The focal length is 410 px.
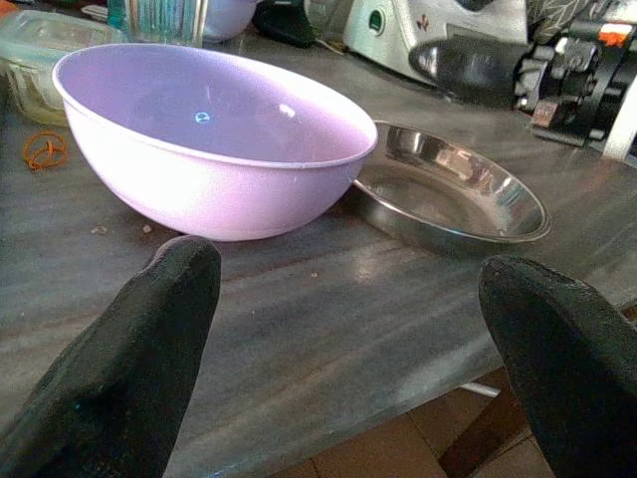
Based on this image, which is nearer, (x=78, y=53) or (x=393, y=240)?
(x=78, y=53)

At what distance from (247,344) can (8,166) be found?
156 millimetres

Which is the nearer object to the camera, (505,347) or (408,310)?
(505,347)

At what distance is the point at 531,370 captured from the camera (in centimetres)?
7.8

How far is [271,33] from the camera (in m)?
0.618

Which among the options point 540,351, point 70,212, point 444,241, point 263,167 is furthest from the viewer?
point 444,241

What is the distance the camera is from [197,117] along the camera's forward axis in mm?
236

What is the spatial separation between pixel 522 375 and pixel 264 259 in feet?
0.444

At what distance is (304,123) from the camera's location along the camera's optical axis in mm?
252

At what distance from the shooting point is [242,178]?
141 mm

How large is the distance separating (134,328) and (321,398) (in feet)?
0.326

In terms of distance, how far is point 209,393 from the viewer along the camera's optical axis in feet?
0.448

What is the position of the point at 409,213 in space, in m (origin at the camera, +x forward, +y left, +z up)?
(0.234, -0.051, 0.016)

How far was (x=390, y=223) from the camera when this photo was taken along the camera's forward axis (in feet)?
0.794

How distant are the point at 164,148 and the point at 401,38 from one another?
0.553 metres

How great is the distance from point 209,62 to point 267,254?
0.406 feet

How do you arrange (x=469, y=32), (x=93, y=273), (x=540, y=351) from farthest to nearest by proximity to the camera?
(x=469, y=32)
(x=93, y=273)
(x=540, y=351)

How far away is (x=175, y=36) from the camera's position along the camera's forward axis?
341 millimetres

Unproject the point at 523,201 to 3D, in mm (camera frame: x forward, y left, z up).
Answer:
(302, -152, 30)

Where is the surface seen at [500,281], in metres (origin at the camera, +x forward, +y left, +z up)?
(0.092, -0.041, -0.009)

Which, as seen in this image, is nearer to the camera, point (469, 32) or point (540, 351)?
point (540, 351)

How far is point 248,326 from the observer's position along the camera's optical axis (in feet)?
0.533

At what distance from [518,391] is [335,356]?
0.290 ft
